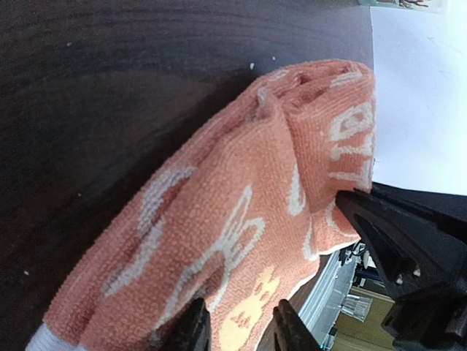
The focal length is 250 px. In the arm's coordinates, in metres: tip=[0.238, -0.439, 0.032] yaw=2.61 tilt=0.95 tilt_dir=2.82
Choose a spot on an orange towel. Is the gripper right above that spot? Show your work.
Orange towel: pixel (230, 226)
Spot straight below the gripper: (223, 300)
Offset right in the picture ≈ -0.002 m
Offset up in the picture ≈ 0.039 m
Picture right, in the arm's axes = (cos(yaw), sin(yaw)) = (cos(2.61), sin(2.61)) = (-0.862, 0.507)
Picture up, in the arm's axes = (-sin(yaw), cos(yaw)) = (-0.507, -0.862)
Move = offset right * picture right + offset up * picture up = -0.002 * (-0.862, 0.507) + 0.039 * (-0.507, -0.862) = (-0.018, -0.035) m
Goal = tip + move = (0.238, -0.439) + (-0.018, -0.035) = (0.220, -0.474) m
Length of the move = sqrt((-0.018)^2 + (-0.035)^2) = 0.039 m
Lined up (within 0.02 m)? 0.039 >= 0.02, so no
